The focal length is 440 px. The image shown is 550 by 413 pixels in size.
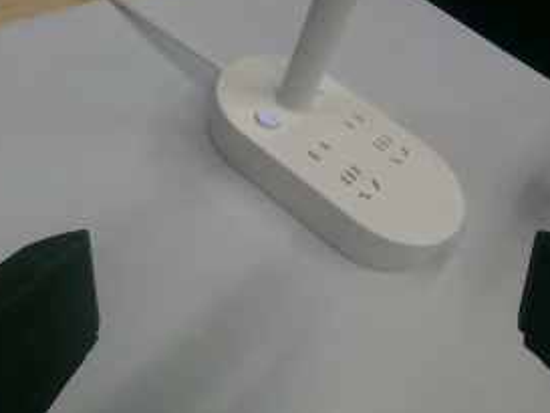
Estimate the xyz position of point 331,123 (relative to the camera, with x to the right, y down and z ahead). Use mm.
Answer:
(36, -53, 284)

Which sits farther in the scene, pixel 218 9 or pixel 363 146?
pixel 218 9

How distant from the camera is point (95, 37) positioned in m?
0.317

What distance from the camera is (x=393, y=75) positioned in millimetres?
396

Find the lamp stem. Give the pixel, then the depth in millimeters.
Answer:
[325,35], 239 millimeters

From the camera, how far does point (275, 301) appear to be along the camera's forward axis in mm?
232

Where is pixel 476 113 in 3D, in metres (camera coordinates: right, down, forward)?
(0.181, -0.083, 0.396)

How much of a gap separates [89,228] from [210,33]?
20.7 cm

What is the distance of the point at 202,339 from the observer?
20.9 centimetres

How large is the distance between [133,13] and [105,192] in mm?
173

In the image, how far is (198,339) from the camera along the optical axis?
0.684 feet

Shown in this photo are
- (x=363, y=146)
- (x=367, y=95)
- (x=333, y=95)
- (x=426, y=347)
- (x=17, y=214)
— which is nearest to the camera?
(x=17, y=214)

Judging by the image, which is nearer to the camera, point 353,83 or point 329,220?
point 329,220

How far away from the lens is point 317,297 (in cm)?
24.1

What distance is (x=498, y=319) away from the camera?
0.267 meters

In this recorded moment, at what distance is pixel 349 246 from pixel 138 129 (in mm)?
149

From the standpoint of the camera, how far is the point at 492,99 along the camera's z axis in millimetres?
420

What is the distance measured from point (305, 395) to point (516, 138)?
1.025ft
